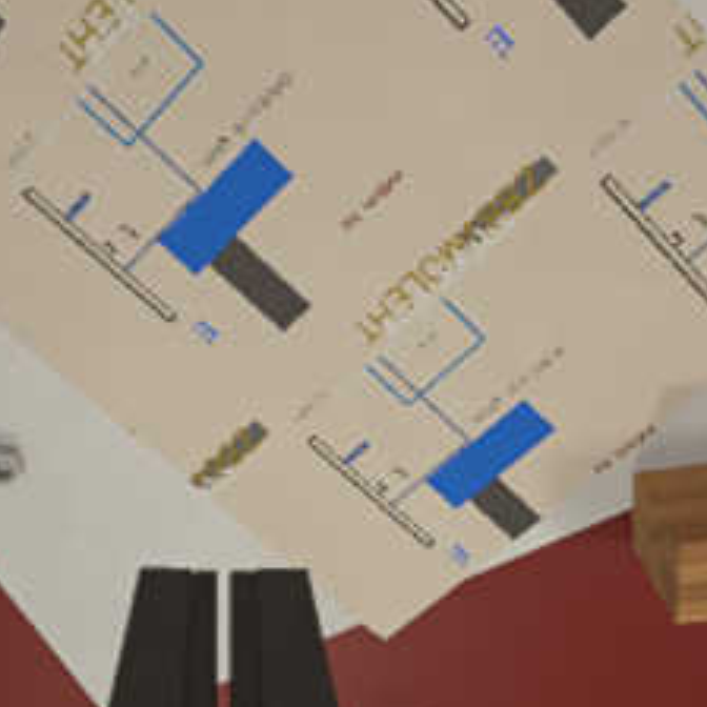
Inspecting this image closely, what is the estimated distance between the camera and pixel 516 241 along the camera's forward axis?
32.4 centimetres

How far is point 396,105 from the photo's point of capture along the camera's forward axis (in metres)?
0.305

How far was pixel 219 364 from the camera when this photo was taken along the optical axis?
333 mm

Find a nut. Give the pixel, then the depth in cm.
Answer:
(1,456), 33.3 cm

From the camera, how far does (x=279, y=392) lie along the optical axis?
0.339m

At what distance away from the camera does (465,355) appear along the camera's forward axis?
338mm

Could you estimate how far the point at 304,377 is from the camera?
33.7 centimetres

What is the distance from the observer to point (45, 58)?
291 millimetres
